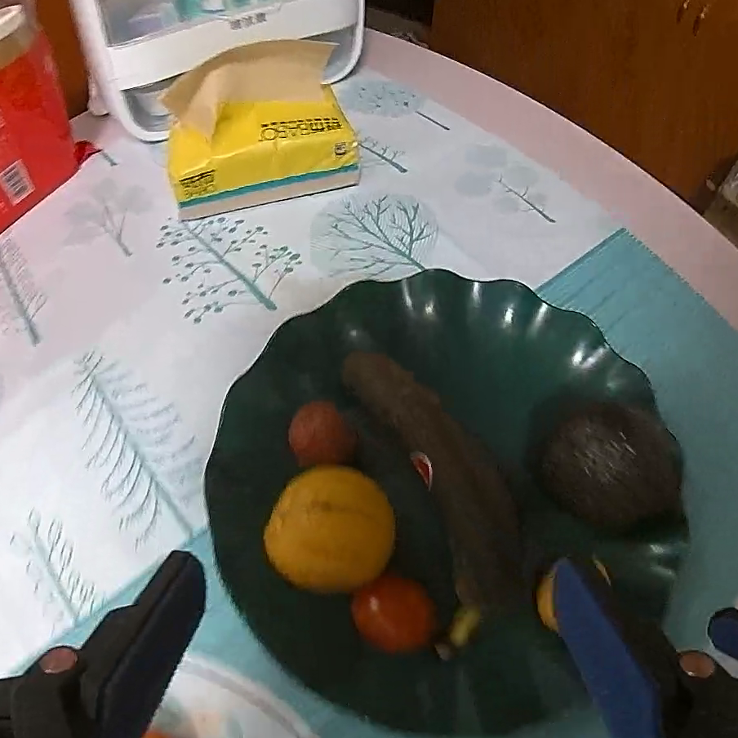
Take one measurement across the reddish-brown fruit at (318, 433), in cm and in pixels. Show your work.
True size: about 3.0 cm
Edges: (288, 435), (353, 431)
Size in pixels = sqrt((353 - 288)^2 + (435 - 431)^2) = 65 px
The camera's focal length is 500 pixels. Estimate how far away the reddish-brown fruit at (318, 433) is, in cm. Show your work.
Distance from the camera = focal length * true size / size in pixels = 500 * 3.0 / 65 = 23.1 cm
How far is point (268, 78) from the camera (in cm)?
28.0
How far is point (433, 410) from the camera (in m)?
0.23
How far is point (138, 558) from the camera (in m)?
0.23
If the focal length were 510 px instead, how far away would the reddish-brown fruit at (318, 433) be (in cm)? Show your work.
Distance from the camera = focal length * true size / size in pixels = 510 * 3.0 / 65 = 23.5 cm
